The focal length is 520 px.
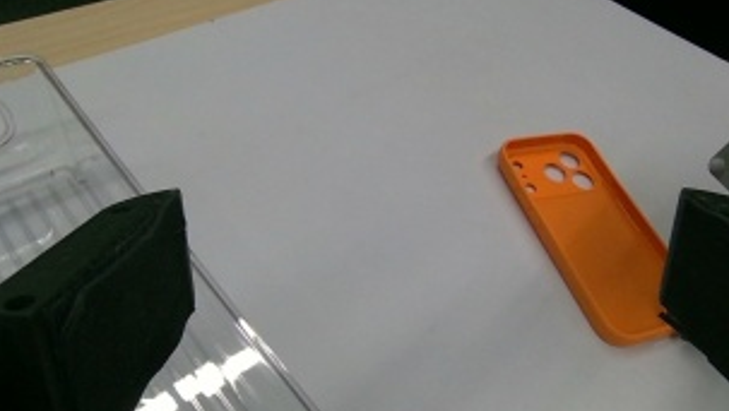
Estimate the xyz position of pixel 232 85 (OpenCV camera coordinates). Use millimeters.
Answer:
(-93, -85, 376)

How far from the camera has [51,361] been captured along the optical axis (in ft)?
0.193

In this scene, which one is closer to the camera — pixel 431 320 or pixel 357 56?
pixel 431 320

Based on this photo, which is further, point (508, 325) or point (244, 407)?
point (508, 325)

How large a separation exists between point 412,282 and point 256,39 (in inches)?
9.58

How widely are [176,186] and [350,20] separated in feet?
0.754

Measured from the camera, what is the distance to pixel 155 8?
1.511 ft

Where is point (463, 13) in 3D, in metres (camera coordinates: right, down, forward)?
(0.094, -0.183, 0.494)

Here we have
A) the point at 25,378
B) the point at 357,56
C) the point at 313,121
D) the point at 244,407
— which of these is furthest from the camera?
the point at 357,56

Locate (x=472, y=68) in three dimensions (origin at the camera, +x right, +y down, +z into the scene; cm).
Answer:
(9.1, -11.5, 43.5)

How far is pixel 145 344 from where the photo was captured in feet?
0.250

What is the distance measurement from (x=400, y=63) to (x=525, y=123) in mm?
112

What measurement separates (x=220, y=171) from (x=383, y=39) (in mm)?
201

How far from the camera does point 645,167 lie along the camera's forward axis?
38.2 cm

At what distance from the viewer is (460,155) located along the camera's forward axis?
0.362 metres

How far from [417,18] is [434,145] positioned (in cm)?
17.1

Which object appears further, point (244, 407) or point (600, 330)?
point (600, 330)

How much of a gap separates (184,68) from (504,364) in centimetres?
29.3

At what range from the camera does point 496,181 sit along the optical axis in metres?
0.348

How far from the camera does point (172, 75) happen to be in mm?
373

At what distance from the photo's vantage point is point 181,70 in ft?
1.241

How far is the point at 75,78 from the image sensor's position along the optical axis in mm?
358

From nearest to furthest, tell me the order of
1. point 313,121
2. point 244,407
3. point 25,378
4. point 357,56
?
point 25,378, point 244,407, point 313,121, point 357,56
